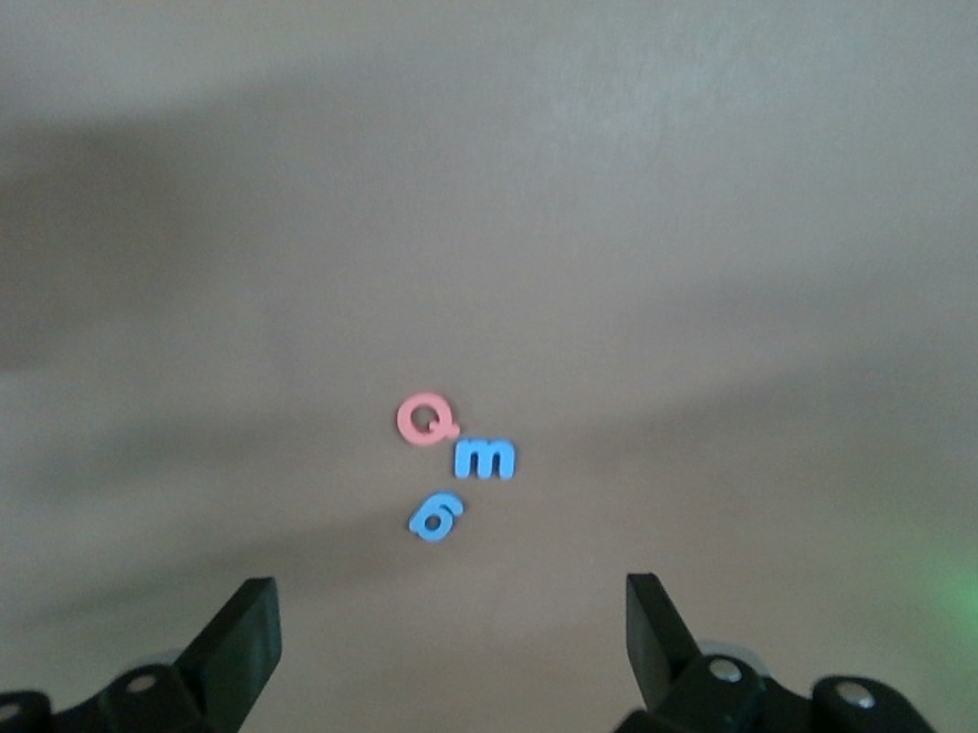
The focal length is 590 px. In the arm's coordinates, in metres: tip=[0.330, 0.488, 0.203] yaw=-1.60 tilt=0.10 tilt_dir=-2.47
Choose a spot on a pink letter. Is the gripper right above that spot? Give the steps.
Pink letter: pixel (443, 428)
Going straight down, the gripper lands at: (449, 404)
Offset right in the picture ≈ -0.004 m
Offset up in the picture ≈ -0.015 m
Picture right, in the arm's axes = (cos(yaw), sin(yaw)) = (cos(-1.60), sin(-1.60)) = (-0.029, -1.000)
Picture up, in the arm's axes = (-sin(yaw), cos(yaw)) = (1.000, -0.029)
Move = offset right · picture right + offset up · picture up = -0.004 · (-0.029, -1.000) + (-0.015) · (1.000, -0.029) = (-0.015, 0.004) m
Goal = tip + move = (0.330, 0.488) + (-0.015, 0.004) = (0.315, 0.492) m
Distance to move = √((-0.015)² + 0.004²) = 0.016 m
Lined up (within 0.02 m)? 0.016 < 0.02, so yes
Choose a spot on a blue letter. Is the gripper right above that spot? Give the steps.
Blue letter: pixel (480, 449)
Going straight down, the gripper lands at: (449, 404)
Offset right in the picture ≈ 0.019 m
Offset up in the picture ≈ -0.029 m
Picture right, in the arm's axes = (cos(yaw), sin(yaw)) = (cos(-1.60), sin(-1.60)) = (-0.029, -1.000)
Picture up, in the arm's axes = (-sin(yaw), cos(yaw)) = (1.000, -0.029)
Move = offset right · picture right + offset up · picture up = 0.019 · (-0.029, -1.000) + (-0.029) · (1.000, -0.029) = (-0.030, -0.018) m
Goal = tip + move = (0.330, 0.488) + (-0.030, -0.018) = (0.300, 0.470) m
Distance to move = √((-0.030)² + (-0.018)²) = 0.035 m
Lined up (within 0.02 m)? 0.035 ≥ 0.02, so no
